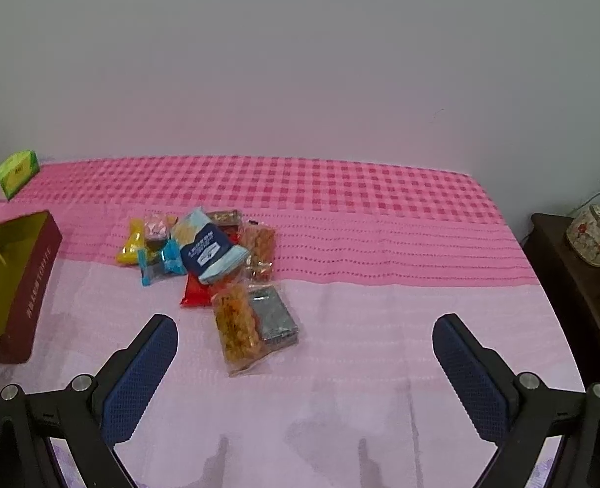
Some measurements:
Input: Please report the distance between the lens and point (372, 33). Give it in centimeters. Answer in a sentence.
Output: Point (372, 33) appears at a camera distance of 39.6 cm.
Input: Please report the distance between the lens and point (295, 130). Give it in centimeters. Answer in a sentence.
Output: Point (295, 130) appears at a camera distance of 52.6 cm.
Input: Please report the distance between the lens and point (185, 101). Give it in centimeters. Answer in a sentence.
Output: Point (185, 101) appears at a camera distance of 48.9 cm.
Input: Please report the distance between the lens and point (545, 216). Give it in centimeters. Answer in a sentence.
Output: Point (545, 216) appears at a camera distance of 58.4 cm.
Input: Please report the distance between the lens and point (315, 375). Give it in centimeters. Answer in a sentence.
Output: Point (315, 375) appears at a camera distance of 26.7 cm.
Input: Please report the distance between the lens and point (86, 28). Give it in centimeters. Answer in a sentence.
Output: Point (86, 28) appears at a camera distance of 36.4 cm.
